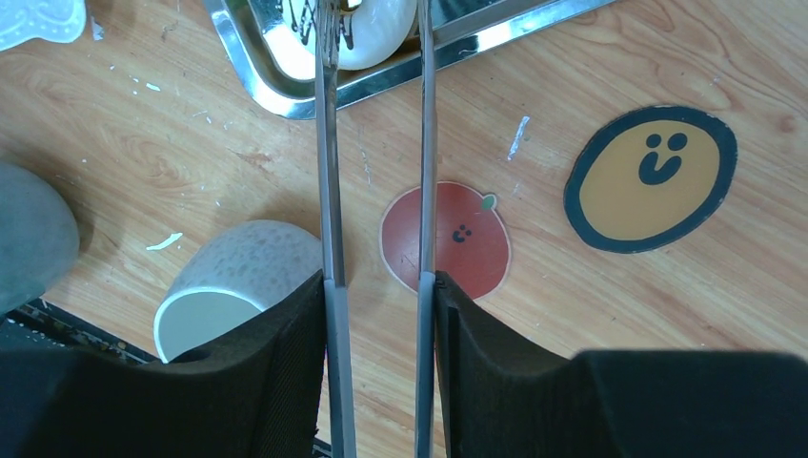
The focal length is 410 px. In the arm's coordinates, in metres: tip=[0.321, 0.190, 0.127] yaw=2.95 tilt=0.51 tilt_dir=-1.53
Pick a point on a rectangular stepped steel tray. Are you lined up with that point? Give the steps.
Rectangular stepped steel tray: at (478, 24)
Going straight down, the gripper lands at: (414, 193)
Offset right in the picture ≈ 0.033 m
Offset up in the picture ≈ 0.093 m
Picture right, in the arm's axes = (cos(yaw), sin(yaw)) = (cos(2.95), sin(2.95)) = (-0.982, 0.190)
Picture up, in the arm's axes = (-sin(yaw), cos(yaw)) = (-0.190, -0.982)
Move = offset right · picture right + offset up · picture up = 0.033 · (-0.982, 0.190) + 0.093 · (-0.190, -0.982) = (-0.050, -0.085) m
Target = tip + move = (0.321, 0.190) + (-0.050, -0.085) = (0.271, 0.105) m
Distance to move = √((-0.050)² + (-0.085)²) = 0.099 m
Lined up (within 0.02 m)? 0.099 ≥ 0.02, so no
